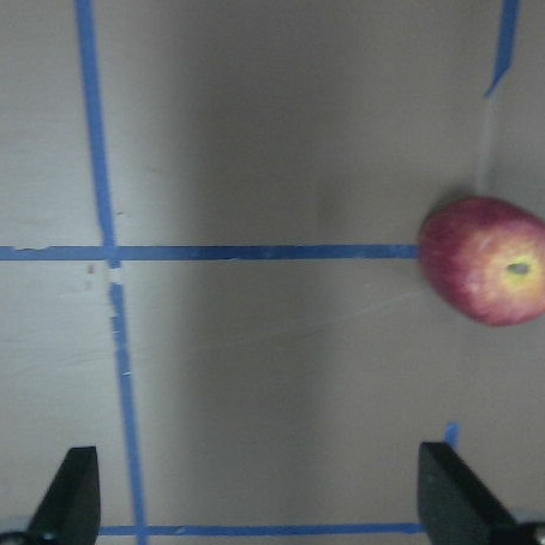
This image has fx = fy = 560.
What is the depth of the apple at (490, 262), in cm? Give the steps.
Real size ≈ 6.7 cm
Edges: (461, 312), (523, 209)
Apparent size = √((523 - 461)² + (312 - 209)²) = 120 px
Distance = focal length · real size / apparent size = 560 · 6.7 / 120 = 31.3 cm
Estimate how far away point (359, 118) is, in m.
0.34
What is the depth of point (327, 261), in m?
0.37
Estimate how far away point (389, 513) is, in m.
0.44
